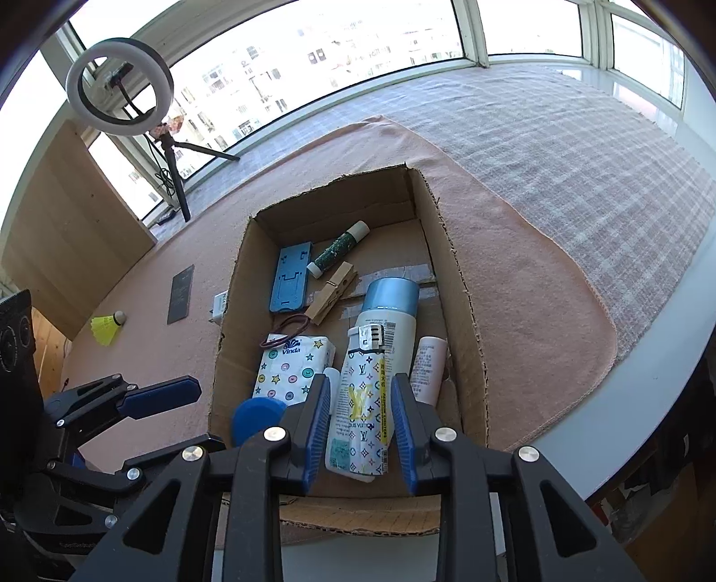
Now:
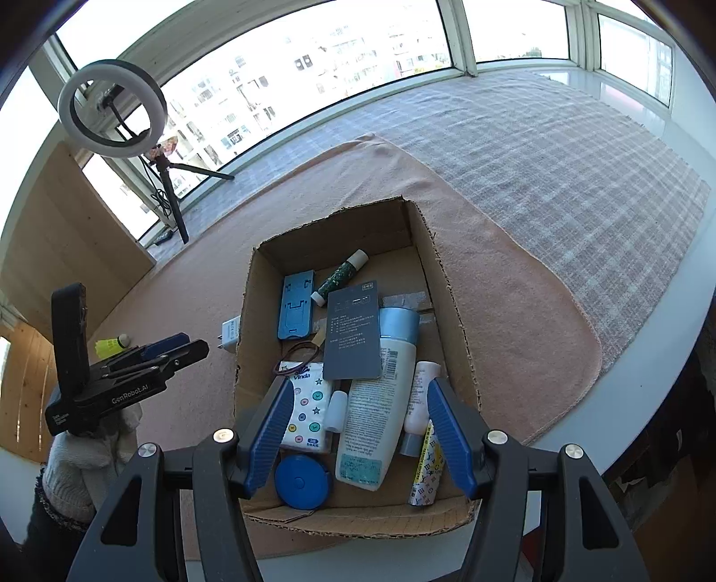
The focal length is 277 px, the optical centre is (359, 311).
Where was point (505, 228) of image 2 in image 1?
[514, 206]
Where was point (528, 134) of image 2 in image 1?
[539, 121]
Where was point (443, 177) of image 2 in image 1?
[450, 155]
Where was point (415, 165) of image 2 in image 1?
[421, 144]
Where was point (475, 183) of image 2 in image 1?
[483, 163]
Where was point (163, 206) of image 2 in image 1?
[166, 185]
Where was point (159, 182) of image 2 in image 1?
[163, 162]
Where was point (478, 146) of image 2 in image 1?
[487, 129]
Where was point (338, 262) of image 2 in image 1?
[338, 233]
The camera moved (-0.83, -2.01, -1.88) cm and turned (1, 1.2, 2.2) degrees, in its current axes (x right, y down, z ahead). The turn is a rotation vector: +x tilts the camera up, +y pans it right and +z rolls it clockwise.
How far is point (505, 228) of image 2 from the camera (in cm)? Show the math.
In image 1: (514, 206)
Lens distortion: too large to triangulate
Estimated depth ~ 26.7 cm
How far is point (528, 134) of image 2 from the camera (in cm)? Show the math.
In image 1: (539, 121)
Lens distortion: too large to triangulate
Estimated depth ~ 33.5 cm
